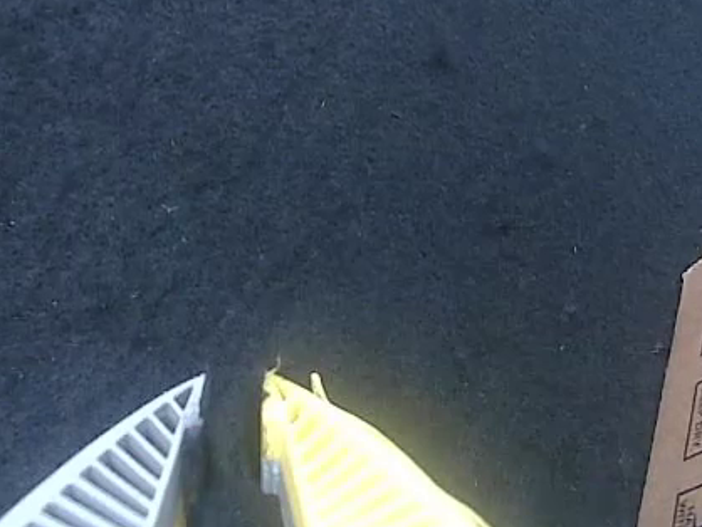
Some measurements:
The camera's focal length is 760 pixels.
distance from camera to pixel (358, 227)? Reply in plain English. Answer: Somewhere near 21.3 cm.
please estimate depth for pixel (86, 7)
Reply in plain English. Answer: It's roughly 23.0 cm from the lens.
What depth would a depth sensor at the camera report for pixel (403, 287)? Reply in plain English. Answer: The depth is 20.6 cm.
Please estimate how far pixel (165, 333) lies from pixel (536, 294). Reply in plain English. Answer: approx 10.3 cm
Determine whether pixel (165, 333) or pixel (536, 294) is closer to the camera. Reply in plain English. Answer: Pixel (165, 333) sits closer.
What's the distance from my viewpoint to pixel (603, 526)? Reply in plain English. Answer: It's 18.6 cm away.
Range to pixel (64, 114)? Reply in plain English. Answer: I'd estimate 20.7 cm.
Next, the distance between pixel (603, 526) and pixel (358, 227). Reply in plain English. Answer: Looks like 9.7 cm.
